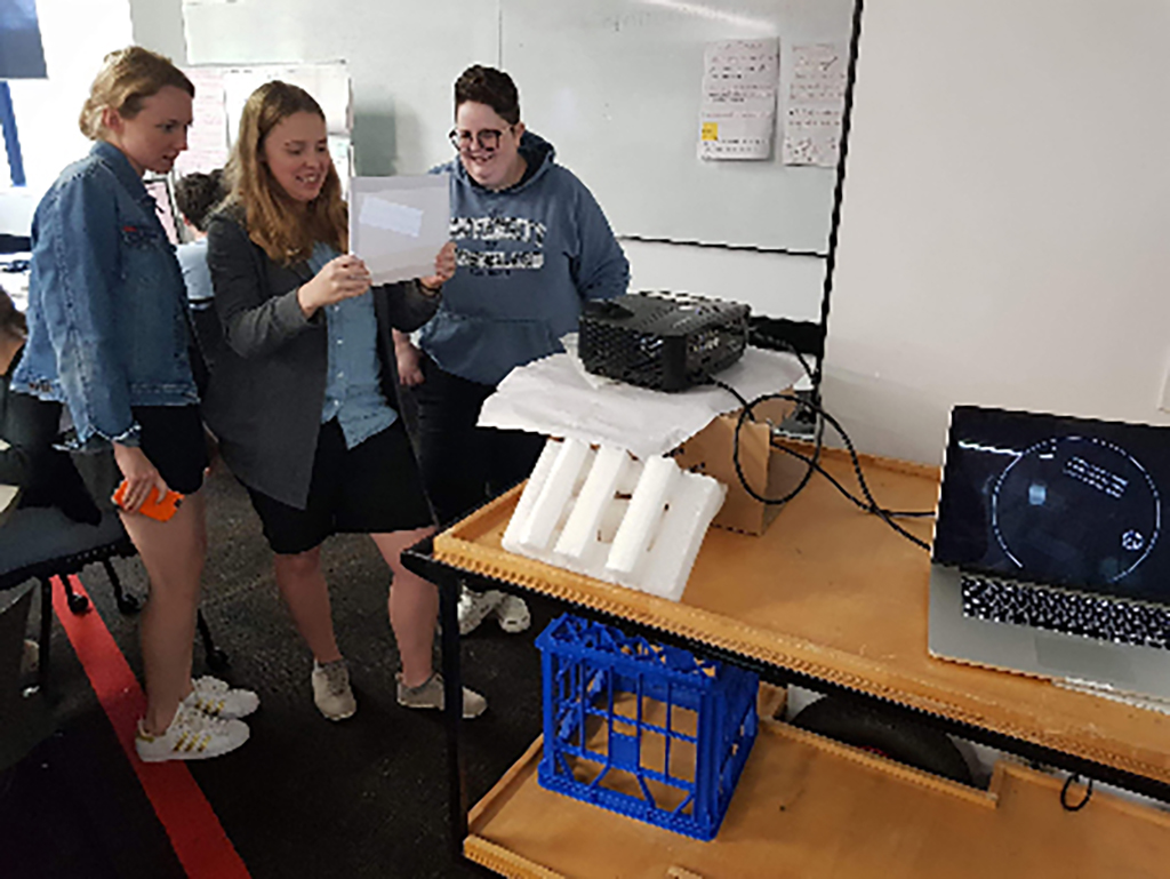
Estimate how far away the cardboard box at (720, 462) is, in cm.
126.8
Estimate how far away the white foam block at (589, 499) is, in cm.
115.1
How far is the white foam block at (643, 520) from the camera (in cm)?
111.8
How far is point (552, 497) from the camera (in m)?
1.18
